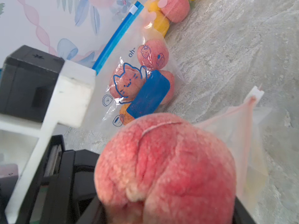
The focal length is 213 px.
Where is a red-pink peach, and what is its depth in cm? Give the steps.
Pixel: (167, 177)
Opposite edges: (97, 193), (235, 193)
Apparent size = 235 - 97 = 138 px
Actual size ≈ 5.5 cm
Depth = focal length · actual size / apparent size = 213 · 5.5 / 138 = 8.5 cm
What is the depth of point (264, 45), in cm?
37.5
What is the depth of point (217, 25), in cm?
45.2
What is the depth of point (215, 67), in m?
0.41
